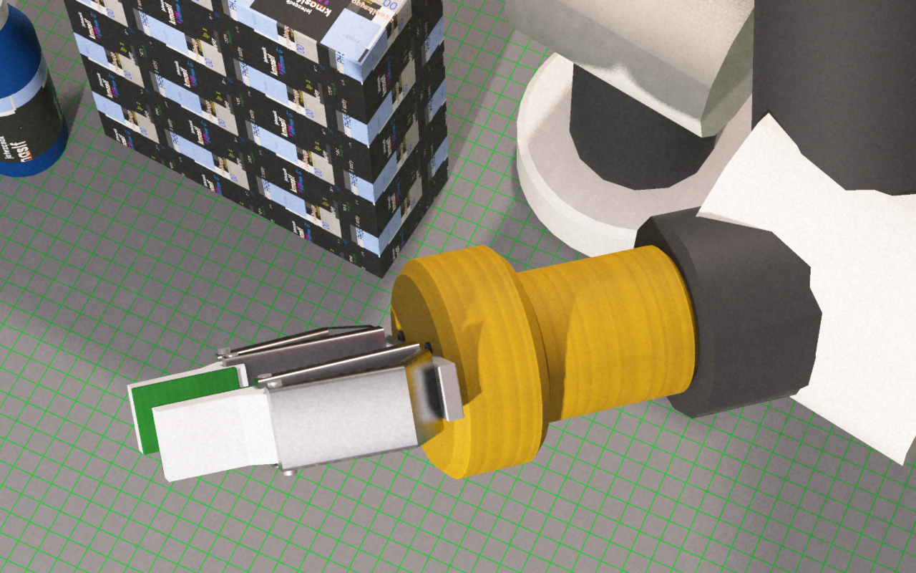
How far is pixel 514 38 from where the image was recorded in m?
1.155

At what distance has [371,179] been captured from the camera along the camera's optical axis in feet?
3.291

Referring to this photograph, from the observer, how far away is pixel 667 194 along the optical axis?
3.520 ft

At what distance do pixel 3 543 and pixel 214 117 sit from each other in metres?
0.222

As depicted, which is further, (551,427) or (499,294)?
(551,427)

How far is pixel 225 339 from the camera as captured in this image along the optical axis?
1081 millimetres

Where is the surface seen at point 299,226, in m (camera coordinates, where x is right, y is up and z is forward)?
(-0.078, 0.029, 1.094)

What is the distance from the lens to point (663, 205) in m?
1.070

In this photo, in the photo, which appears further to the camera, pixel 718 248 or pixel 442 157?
pixel 442 157

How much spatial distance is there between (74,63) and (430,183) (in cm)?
20.5

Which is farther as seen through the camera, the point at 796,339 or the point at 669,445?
the point at 669,445

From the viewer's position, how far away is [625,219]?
106.7cm

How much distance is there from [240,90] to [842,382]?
34.8 centimetres

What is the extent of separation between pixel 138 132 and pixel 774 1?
421mm

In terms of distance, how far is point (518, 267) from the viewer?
3.595ft

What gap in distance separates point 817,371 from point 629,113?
10.57 inches

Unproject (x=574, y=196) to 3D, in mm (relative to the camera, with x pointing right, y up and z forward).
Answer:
(56, 43, 1073)

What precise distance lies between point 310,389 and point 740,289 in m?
0.156

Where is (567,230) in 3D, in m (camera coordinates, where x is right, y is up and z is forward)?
(0.054, 0.027, 1.083)

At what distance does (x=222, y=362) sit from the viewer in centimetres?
77.7

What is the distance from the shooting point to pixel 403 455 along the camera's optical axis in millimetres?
1053
